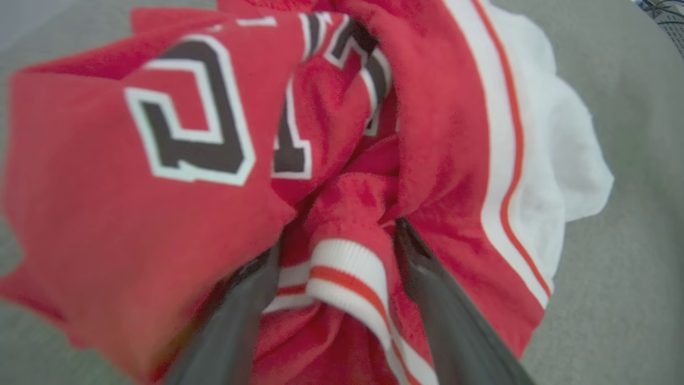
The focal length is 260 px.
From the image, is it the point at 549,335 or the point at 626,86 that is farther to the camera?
the point at 626,86

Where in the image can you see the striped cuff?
[342,267]

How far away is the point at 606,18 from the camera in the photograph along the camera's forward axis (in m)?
0.245

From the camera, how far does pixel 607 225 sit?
6.48 inches

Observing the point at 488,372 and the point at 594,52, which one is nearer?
the point at 488,372

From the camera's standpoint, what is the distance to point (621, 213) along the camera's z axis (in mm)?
171

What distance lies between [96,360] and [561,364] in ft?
0.725

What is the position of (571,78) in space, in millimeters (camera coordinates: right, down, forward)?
(183, -82, 201)

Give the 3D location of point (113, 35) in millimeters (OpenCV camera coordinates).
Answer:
(-145, -95, 163)

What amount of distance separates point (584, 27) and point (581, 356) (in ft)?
0.892

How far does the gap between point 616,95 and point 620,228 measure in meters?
0.118

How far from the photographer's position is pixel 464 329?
61 millimetres

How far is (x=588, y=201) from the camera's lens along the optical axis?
5.84 inches

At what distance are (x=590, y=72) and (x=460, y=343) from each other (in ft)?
0.870

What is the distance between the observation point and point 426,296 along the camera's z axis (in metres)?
0.075

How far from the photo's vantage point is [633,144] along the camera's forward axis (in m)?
0.195

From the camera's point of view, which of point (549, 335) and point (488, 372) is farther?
point (549, 335)

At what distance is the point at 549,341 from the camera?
0.134 metres
